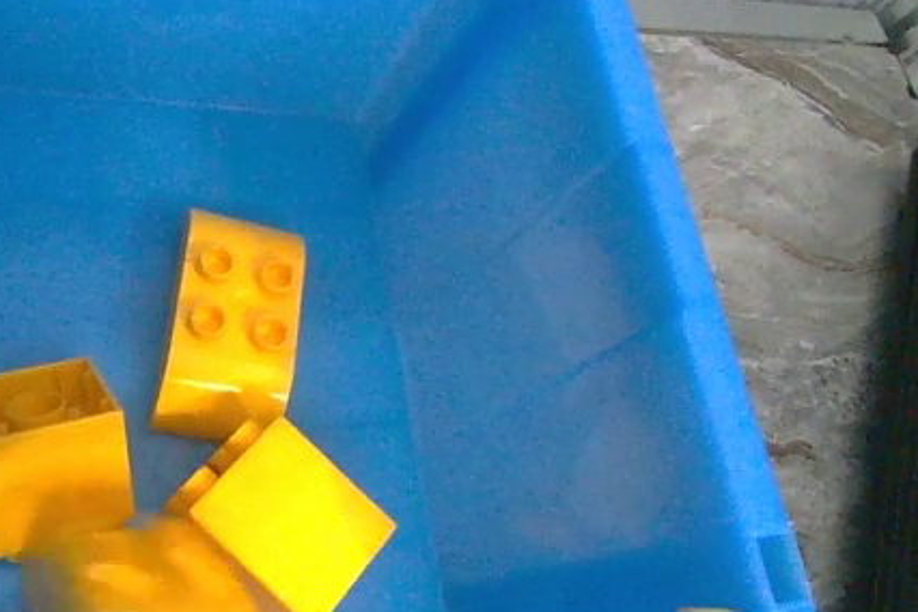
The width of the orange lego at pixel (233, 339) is 3.1 cm.
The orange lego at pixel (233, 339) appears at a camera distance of 21.2 cm.
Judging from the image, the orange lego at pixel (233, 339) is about 5.8 cm long.
